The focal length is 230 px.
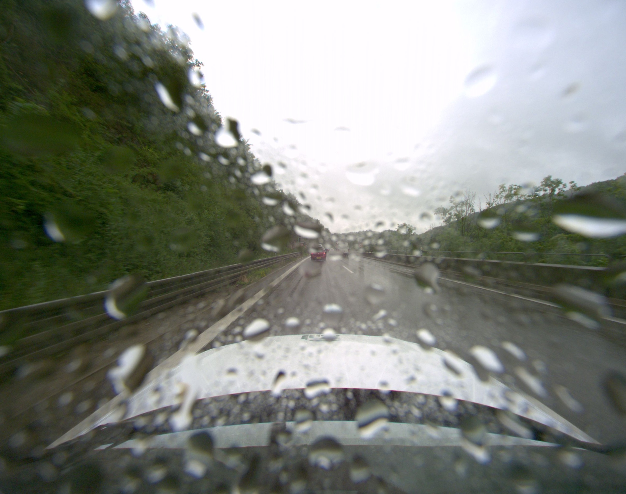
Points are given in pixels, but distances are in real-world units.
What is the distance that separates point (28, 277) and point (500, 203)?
101 ft

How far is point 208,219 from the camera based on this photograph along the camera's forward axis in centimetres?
1128

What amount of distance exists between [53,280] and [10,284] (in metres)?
0.53

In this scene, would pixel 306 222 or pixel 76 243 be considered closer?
pixel 76 243

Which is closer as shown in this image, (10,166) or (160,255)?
(10,166)

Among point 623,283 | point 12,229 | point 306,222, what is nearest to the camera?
point 12,229

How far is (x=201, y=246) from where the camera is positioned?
32.2ft

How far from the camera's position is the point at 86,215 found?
20.1ft

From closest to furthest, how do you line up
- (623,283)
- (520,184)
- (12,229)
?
(12,229) < (623,283) < (520,184)

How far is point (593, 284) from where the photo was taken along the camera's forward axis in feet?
21.3

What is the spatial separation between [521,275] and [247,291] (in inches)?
398

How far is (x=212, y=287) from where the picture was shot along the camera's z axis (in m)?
7.06

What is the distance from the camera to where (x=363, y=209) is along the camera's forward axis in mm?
47334

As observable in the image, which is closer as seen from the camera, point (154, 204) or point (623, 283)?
point (623, 283)

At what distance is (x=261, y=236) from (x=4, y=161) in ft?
57.5

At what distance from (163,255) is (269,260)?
11395 mm

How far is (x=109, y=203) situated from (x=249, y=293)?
14.9 ft

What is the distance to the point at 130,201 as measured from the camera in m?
7.68

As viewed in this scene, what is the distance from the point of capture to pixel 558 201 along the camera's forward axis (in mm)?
21495

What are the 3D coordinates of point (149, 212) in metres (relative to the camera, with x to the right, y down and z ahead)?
(-5.88, -1.15, 8.21)

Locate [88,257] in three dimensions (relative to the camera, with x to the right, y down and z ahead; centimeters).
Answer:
(-547, 27, 559)

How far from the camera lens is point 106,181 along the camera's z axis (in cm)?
722

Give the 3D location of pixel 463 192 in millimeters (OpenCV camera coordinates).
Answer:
(17673, -6388, 28392)
